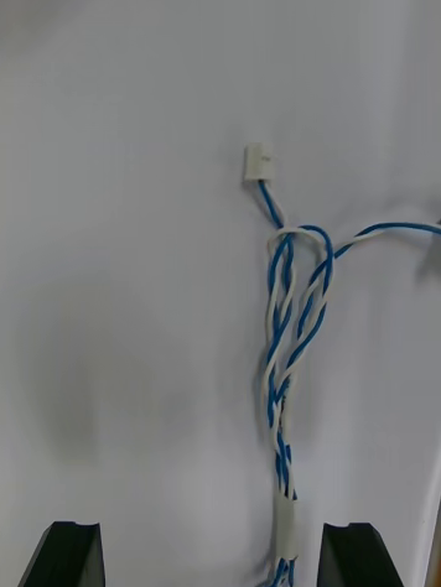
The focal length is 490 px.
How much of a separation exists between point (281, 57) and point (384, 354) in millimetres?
72

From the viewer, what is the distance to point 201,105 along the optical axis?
104 mm

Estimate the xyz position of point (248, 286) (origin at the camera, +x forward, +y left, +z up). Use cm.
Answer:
(11.3, -0.6, 0.2)

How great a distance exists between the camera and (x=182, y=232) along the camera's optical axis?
0.360ft

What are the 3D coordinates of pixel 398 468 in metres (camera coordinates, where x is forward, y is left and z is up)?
(0.126, -0.046, -0.046)

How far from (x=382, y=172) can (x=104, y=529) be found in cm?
11.2

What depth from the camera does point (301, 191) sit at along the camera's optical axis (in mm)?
109

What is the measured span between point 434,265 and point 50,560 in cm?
10.2

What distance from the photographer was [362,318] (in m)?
0.117

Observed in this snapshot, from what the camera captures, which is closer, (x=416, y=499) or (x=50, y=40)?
(x=50, y=40)

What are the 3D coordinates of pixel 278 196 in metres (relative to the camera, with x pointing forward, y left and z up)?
(0.109, -0.013, 0.022)

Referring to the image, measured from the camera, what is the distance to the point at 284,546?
0.130 metres

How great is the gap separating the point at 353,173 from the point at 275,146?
18mm

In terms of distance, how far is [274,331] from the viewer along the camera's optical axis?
0.116 meters

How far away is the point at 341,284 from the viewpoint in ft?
0.375

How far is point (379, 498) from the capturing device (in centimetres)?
12.8

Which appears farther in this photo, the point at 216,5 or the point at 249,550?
the point at 249,550

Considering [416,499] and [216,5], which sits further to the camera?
[416,499]

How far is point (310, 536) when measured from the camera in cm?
13.0
